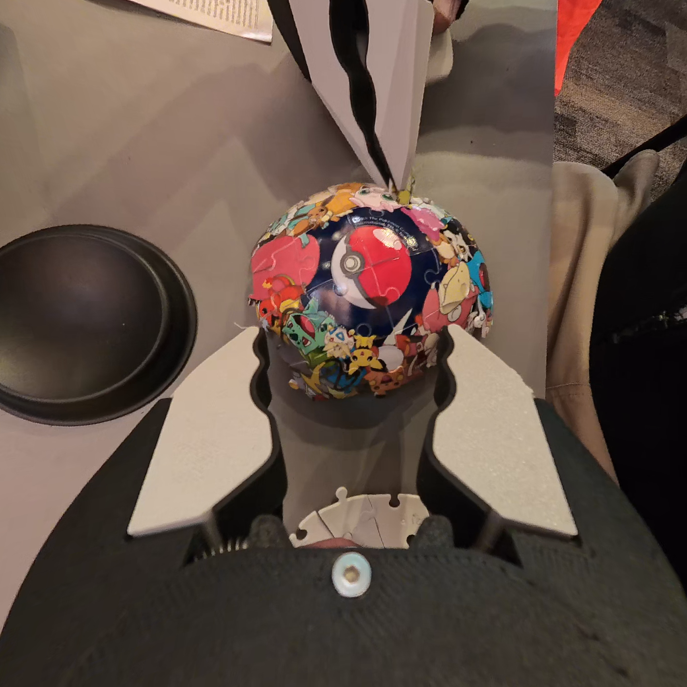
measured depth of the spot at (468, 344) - 109 mm
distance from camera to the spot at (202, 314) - 161 mm
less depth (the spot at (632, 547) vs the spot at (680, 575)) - the spot at (632, 547)
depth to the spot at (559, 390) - 220 mm
